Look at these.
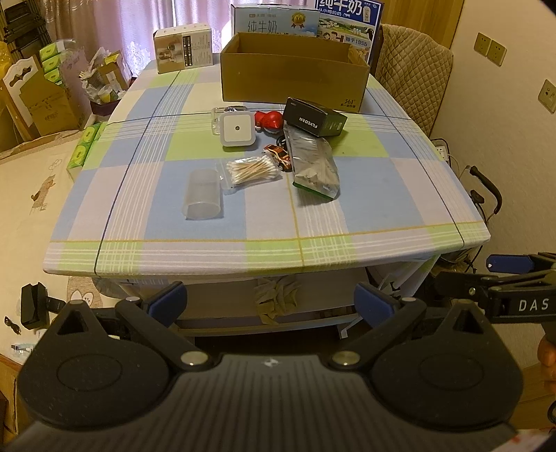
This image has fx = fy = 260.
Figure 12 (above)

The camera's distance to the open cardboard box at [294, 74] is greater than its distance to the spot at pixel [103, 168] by 88 mm.
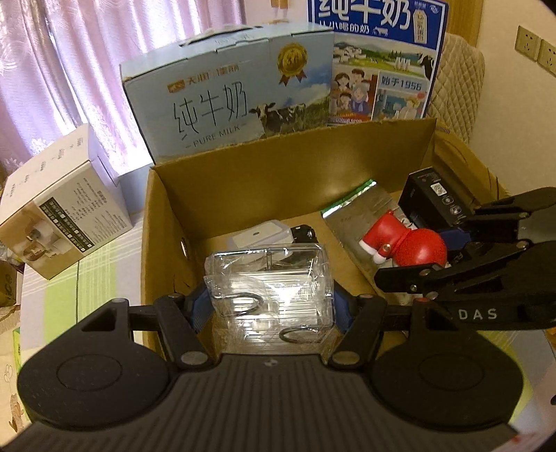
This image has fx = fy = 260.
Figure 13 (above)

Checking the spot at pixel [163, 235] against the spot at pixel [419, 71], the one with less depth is the spot at pixel [163, 235].
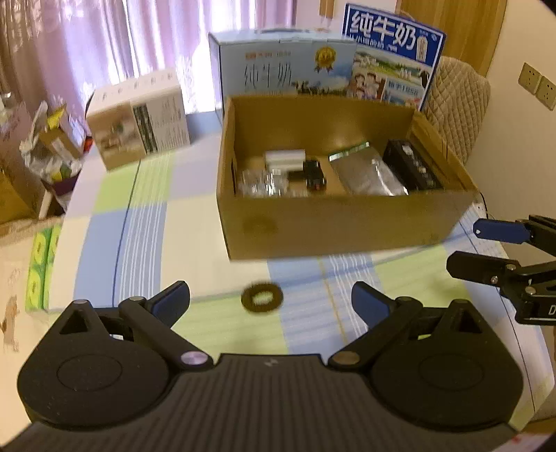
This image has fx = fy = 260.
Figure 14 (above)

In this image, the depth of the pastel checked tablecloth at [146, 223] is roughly 365 mm.
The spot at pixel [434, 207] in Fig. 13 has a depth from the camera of 233 mm.
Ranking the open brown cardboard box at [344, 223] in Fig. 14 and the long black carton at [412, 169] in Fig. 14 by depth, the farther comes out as the long black carton.
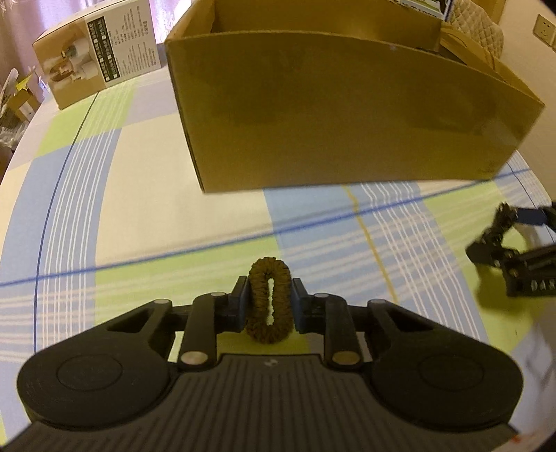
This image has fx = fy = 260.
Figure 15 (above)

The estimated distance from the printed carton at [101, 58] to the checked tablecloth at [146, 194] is 252 mm.
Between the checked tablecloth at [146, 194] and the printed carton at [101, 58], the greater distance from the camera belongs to the printed carton.
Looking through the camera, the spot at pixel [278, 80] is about 121 mm away.
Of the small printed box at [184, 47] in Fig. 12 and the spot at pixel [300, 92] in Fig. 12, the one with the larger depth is the small printed box at [184, 47] in Fig. 12.
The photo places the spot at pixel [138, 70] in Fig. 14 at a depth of 1037 mm.
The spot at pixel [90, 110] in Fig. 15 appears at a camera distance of 270 mm.
